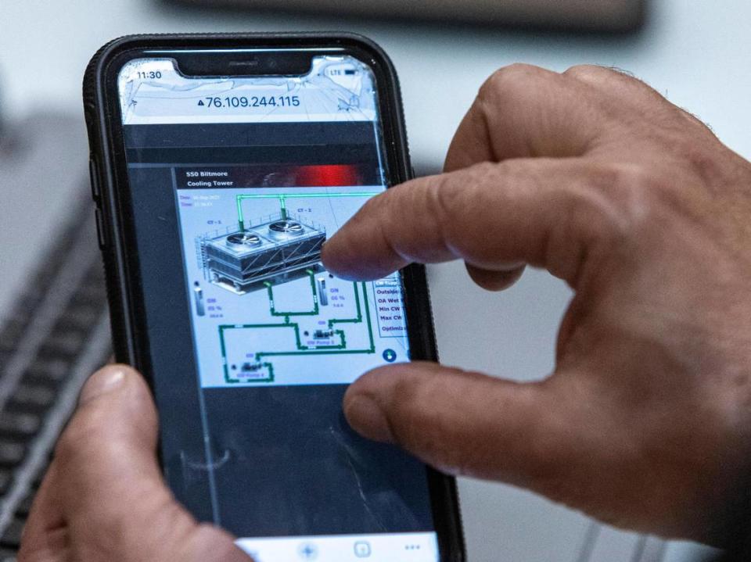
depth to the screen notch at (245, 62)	40.5 centimeters
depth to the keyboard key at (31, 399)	41.9 centimeters
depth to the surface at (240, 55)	40.5 centimeters
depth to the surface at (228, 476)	36.5 centimeters
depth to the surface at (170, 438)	36.4 centimeters
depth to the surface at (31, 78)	55.0 centimeters
